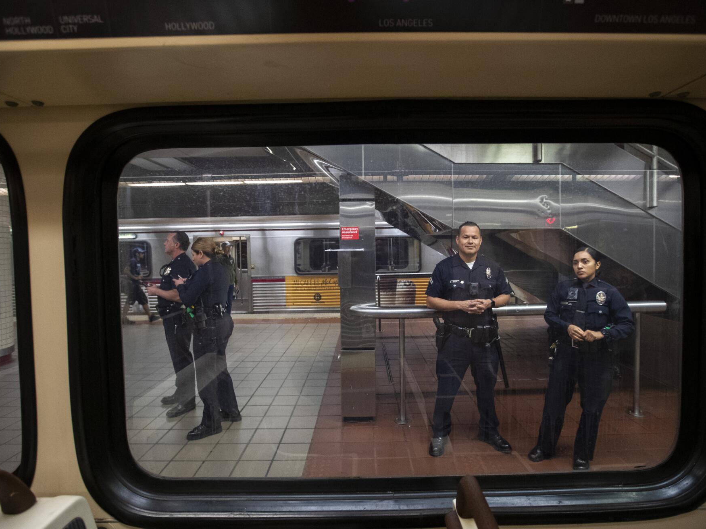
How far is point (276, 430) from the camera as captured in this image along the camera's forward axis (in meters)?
2.16

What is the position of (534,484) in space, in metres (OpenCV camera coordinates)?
(0.72, 0.87, 1.57)

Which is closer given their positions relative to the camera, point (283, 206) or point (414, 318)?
point (414, 318)

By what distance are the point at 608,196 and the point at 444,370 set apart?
1.32m

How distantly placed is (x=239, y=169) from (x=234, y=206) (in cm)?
23

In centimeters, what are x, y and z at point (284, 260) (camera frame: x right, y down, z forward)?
(-92, -6, 553)

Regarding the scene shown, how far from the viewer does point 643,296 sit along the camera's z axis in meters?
1.93

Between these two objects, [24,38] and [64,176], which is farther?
[64,176]

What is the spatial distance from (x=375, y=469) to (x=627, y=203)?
1742 millimetres

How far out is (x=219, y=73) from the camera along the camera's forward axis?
1148mm

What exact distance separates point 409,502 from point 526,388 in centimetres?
92

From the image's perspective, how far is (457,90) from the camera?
1308mm

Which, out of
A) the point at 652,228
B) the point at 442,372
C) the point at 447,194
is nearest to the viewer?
the point at 652,228

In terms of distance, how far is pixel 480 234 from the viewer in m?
2.32

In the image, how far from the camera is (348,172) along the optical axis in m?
2.73

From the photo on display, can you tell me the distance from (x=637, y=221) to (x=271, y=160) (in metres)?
1.84

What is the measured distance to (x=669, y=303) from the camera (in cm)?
160

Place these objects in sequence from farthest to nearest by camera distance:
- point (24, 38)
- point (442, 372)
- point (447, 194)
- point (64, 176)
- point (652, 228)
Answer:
point (447, 194) → point (442, 372) → point (652, 228) → point (64, 176) → point (24, 38)

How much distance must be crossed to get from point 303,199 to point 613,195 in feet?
6.57

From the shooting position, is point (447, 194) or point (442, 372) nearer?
point (442, 372)

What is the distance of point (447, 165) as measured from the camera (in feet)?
7.97

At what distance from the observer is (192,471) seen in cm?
170

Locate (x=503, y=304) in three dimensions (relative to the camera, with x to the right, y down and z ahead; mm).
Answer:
(833, 220, 2205)
